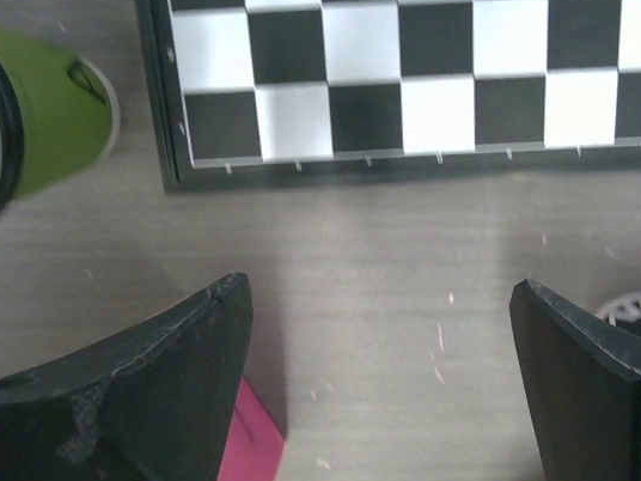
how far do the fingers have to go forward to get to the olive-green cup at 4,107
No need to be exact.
6 cm

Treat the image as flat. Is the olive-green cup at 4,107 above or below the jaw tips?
above

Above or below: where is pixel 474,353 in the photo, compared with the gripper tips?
below

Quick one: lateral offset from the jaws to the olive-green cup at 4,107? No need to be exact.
left by 12 cm

